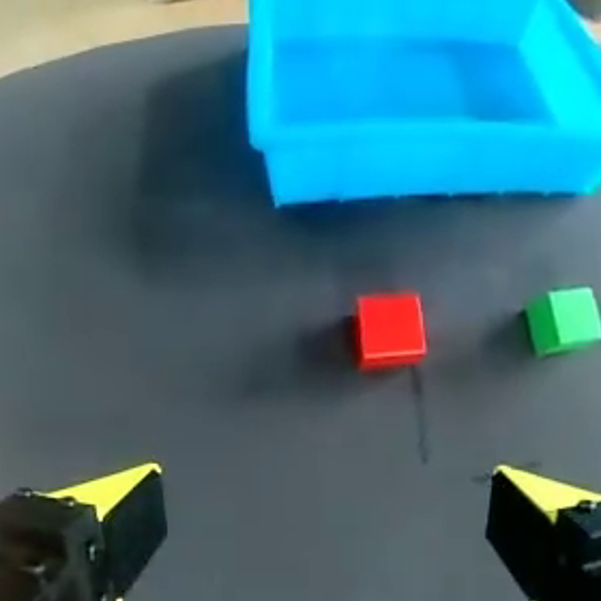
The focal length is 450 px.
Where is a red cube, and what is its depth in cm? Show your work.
Pixel: (389, 331)
Endpoints: (354, 334), (423, 329)
Apparent size = √((423 - 354)² + (334 - 329)²) = 69 px
True size ≈ 3.3 cm
Distance = focal length · true size / apparent size = 450 · 3.3 / 69 = 21.5 cm
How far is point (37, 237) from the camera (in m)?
0.260
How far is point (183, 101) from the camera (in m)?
0.293
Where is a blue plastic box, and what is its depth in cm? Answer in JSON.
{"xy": [434, 84], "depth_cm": 29.2}
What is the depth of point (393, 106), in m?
0.284
